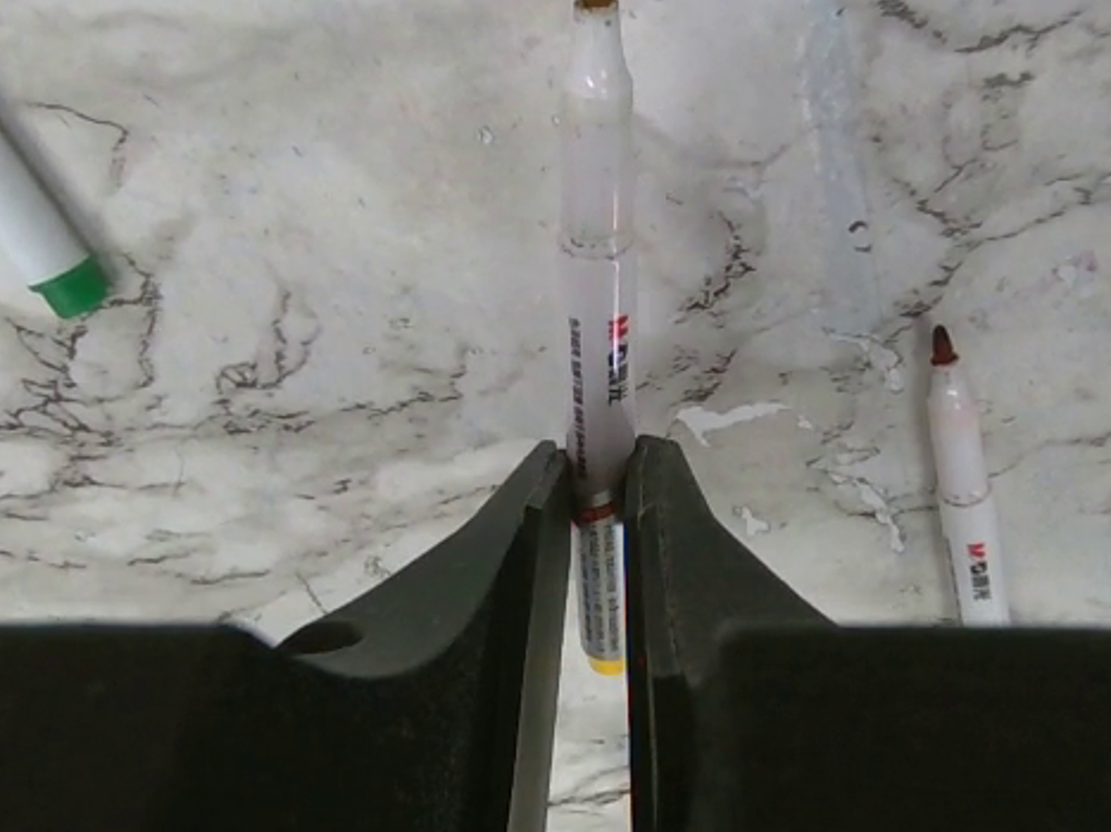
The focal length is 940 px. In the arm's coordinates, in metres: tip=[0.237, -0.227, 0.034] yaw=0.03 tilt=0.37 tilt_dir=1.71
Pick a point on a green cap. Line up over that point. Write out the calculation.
Green cap: at (74, 291)
Where the gripper would land: (601, 461)
Error right in the image ≈ -0.088 m
Error up in the image ≈ 0.022 m
Image right, in the arm's axes = (cos(yaw), sin(yaw)) = (cos(0.03), sin(0.03)) = (1.000, 0.030)
Image up, in the arm's axes = (-sin(yaw), cos(yaw)) = (-0.030, 1.000)
Move = error right × image right + error up × image up = -0.088 × (1.000, 0.030) + 0.022 × (-0.030, 1.000) = (-0.089, 0.019) m
New position = tip + move = (0.237, -0.227) + (-0.089, 0.019) = (0.148, -0.208) m
Distance to move = √((-0.089)² + 0.019²) = 0.091 m
Lined up before the move (within 0.02 m)? 0.091 ≥ 0.02, so no
